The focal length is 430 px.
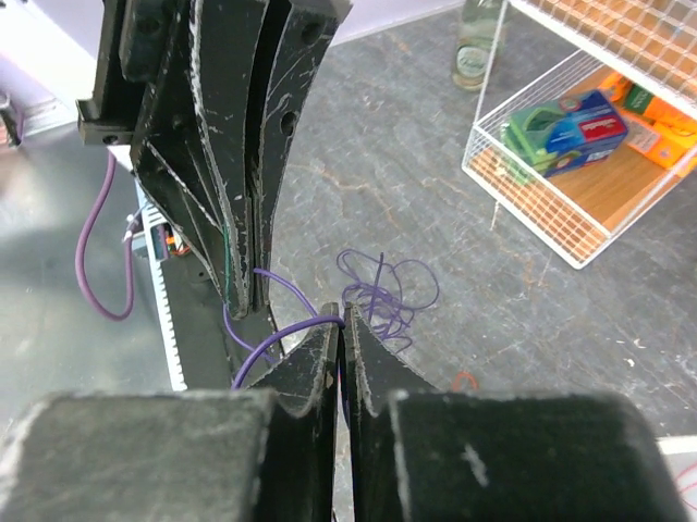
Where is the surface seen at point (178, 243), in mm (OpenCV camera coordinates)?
(-221, -24, 556)

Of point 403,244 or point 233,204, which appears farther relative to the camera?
point 403,244

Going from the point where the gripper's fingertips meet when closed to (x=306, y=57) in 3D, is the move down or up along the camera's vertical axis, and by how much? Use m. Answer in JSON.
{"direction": "up", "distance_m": 0.089}

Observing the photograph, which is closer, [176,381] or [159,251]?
[176,381]

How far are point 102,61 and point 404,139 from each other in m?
0.493

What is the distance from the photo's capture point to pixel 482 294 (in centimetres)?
49.9

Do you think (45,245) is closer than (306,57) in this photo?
No

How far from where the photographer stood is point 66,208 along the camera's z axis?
592mm

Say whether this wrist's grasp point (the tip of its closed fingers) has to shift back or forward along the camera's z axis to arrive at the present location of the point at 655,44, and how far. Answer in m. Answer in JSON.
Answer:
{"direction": "forward", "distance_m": 0.161}

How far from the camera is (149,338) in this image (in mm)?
502

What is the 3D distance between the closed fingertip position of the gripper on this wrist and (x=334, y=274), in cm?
37.4

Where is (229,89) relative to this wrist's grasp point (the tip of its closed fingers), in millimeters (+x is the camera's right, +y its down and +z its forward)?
(-36, -74, -12)

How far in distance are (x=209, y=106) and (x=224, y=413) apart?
0.124m

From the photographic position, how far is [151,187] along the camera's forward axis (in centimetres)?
18.1

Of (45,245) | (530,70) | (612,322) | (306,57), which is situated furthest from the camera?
(530,70)

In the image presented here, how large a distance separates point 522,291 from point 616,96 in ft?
0.936

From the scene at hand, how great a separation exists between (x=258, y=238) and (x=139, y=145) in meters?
0.062

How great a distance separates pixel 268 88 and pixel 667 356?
511mm

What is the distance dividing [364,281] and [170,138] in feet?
1.202

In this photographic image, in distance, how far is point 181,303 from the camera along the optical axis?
1.694ft

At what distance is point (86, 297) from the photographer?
520 mm

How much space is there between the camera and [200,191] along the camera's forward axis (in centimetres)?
17.1

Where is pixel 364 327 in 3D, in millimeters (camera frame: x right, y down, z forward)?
(5, 18, 119)

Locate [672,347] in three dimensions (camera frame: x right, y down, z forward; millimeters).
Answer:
(355, 94, 459)

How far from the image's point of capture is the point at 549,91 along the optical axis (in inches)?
23.55

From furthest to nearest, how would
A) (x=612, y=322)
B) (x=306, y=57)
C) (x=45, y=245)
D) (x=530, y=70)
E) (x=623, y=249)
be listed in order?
1. (x=530, y=70)
2. (x=45, y=245)
3. (x=623, y=249)
4. (x=612, y=322)
5. (x=306, y=57)

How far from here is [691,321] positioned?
0.469m
